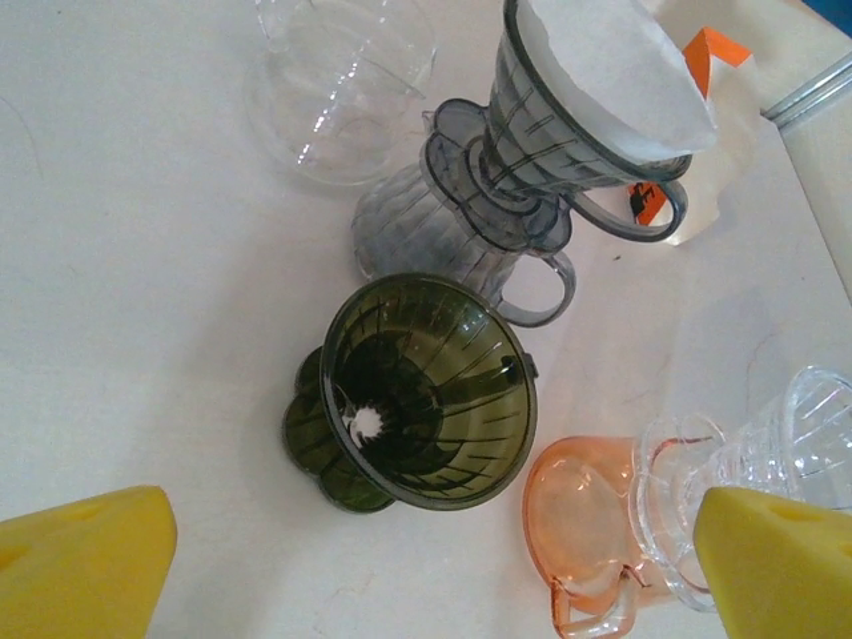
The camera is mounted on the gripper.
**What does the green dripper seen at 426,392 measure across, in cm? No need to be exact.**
about 12 cm

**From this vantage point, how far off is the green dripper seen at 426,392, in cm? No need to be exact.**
about 28 cm

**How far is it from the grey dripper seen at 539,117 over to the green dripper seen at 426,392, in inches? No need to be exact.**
about 6 in

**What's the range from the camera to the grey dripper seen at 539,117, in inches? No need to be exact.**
about 8 in

